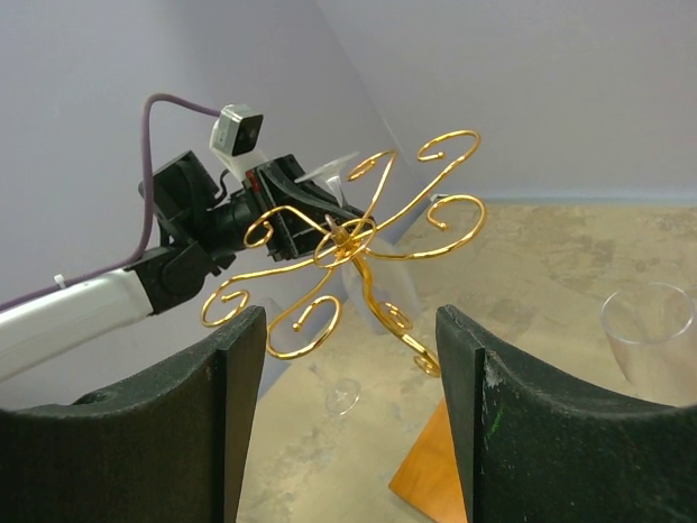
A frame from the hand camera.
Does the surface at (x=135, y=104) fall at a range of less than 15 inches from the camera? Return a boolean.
false
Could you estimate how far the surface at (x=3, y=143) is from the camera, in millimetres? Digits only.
625
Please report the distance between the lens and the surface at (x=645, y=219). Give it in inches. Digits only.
24.2
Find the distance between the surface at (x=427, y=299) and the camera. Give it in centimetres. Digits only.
76.2
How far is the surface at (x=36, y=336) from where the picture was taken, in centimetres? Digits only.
39.3
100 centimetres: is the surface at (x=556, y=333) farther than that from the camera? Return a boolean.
false
